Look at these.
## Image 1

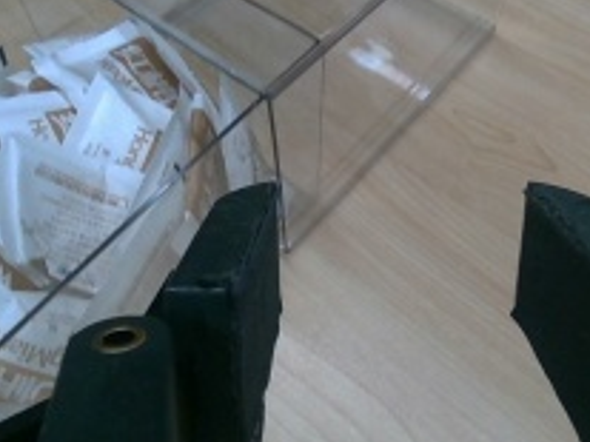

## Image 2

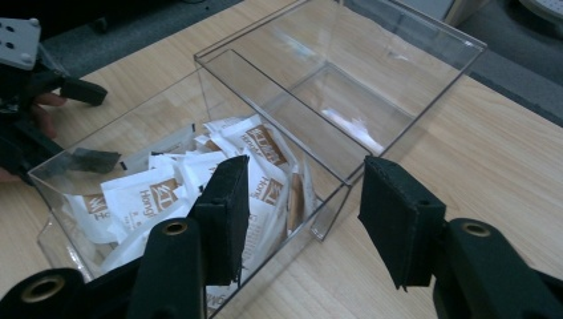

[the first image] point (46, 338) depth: 8.1 in.
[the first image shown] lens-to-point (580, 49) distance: 13.3 in.
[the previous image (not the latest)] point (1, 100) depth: 9.8 in.
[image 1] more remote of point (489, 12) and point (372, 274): Point (489, 12).
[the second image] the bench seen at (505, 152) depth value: 12.5 in.
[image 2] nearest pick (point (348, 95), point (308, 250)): Point (308, 250).
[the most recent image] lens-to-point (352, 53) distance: 13.7 in.
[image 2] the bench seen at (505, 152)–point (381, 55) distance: 6.9 in.
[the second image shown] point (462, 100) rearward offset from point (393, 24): 2.8 in.
